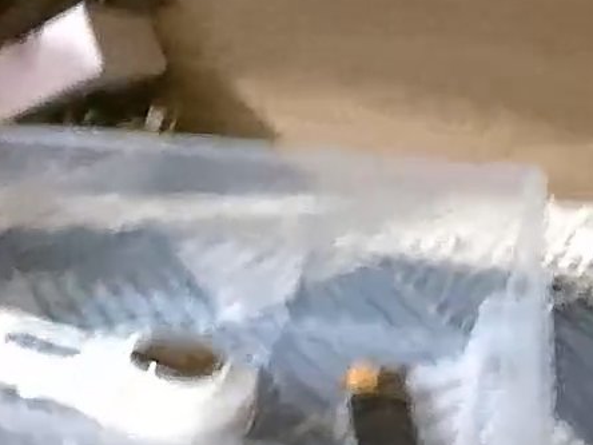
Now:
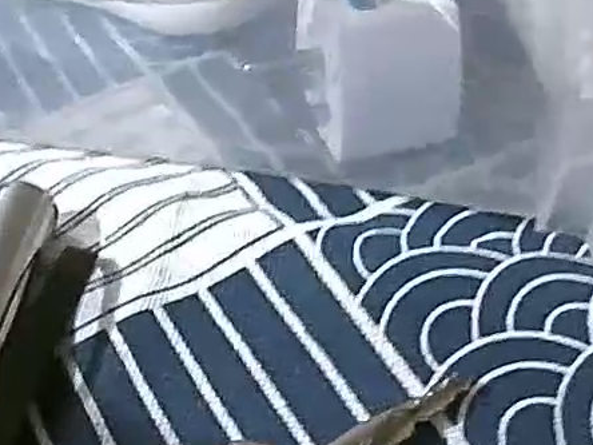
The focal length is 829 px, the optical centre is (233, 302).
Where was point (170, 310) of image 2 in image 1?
out of view
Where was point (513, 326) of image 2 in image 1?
out of view
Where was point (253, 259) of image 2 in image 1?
out of view
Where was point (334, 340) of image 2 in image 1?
out of view
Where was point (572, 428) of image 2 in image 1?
out of view
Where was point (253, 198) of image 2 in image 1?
out of view
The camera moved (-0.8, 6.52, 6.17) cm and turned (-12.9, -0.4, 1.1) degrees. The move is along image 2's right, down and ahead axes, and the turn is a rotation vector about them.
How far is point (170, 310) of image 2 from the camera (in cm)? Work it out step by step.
In image 1: out of view, so can't triangulate
Estimated depth ≈ 16.4 cm
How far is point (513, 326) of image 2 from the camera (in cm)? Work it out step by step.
In image 1: out of view, so can't triangulate
Estimated depth ≈ 15.5 cm
